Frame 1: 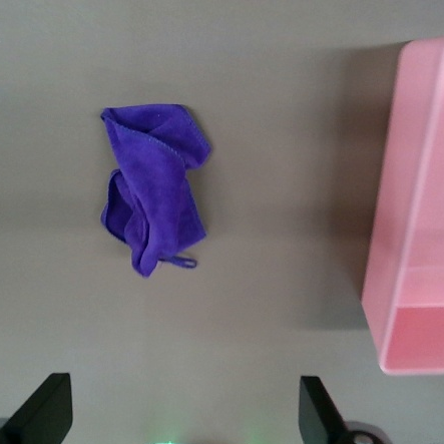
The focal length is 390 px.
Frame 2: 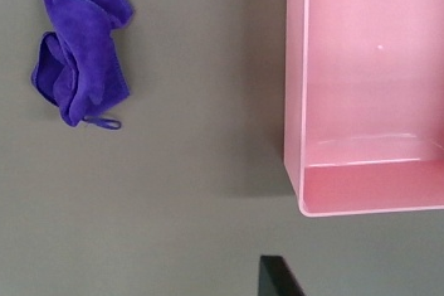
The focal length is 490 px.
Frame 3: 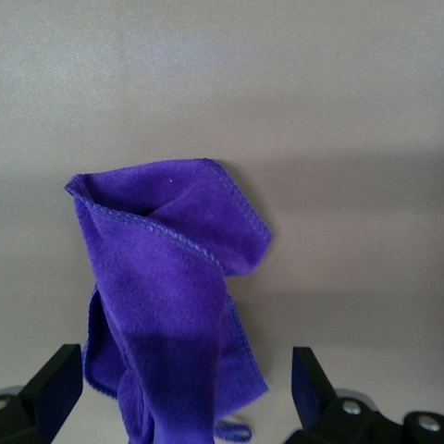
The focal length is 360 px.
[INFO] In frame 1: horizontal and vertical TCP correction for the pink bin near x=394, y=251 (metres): 0.18 right / 0.03 up
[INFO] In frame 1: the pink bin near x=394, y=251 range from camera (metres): 0.37
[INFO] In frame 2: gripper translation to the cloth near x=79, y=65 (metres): 0.06 left / 0.04 up / 0.35 forward
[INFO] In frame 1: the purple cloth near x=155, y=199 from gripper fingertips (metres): 0.22
